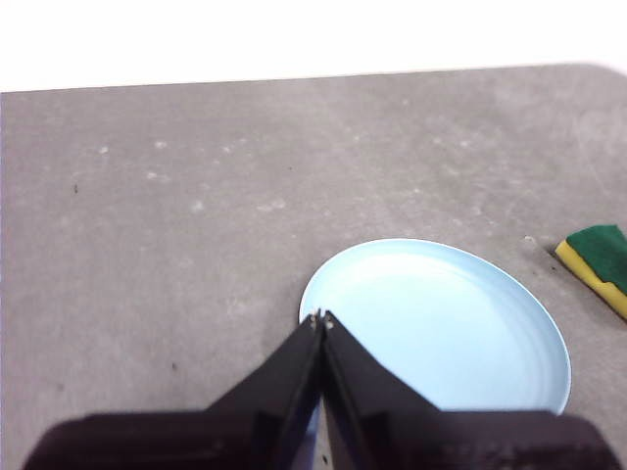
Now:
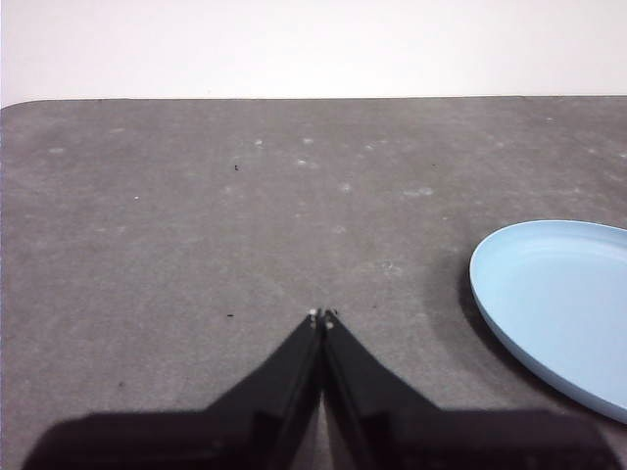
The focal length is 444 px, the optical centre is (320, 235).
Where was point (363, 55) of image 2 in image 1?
[220, 37]
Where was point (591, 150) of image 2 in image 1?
[436, 139]
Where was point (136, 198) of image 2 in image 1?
out of view
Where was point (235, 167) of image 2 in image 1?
[75, 189]
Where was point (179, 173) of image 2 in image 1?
[8, 203]
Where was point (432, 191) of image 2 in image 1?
[285, 203]
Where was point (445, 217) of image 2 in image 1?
[293, 235]
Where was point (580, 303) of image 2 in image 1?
[398, 323]
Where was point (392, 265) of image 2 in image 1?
[236, 301]
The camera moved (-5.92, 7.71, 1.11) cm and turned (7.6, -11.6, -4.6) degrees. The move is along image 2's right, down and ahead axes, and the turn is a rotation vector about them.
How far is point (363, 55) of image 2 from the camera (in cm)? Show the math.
Same point in image 1: (220, 37)
Lens distortion: small
Without the rotation = (220, 37) rotated by (-7.6, 11.6, 4.6) degrees = (327, 104)
Shift in y = 104 - 55 = 49 px
Pixels from centre = 104 - 235 = -131 px
Depth = (focal length · move down - pixels from centre · move ahead) / shift = (444 · 7.71 - (-131) · 1.11) / 49 = (3423.24 - (-145.41)) / 49 = 3568.65 / 49 = 72.8 cm
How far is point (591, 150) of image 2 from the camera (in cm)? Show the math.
Same point in image 1: (436, 139)
Lens distortion: small
Without the rotation = (436, 139) rotated by (-7.6, 11.6, 4.6) degrees = (541, 208)
Shift in y = 208 - 150 = 58 px
Pixels from centre = 208 - 235 = -27 px
Depth = (focal length · move down - pixels from centre · move ahead) / shift = (444 · 7.71 - (-27) · 1.11) / 58 = (3423.24 - (-29.97)) / 58 = 3453.21 / 58 = 59.5 cm
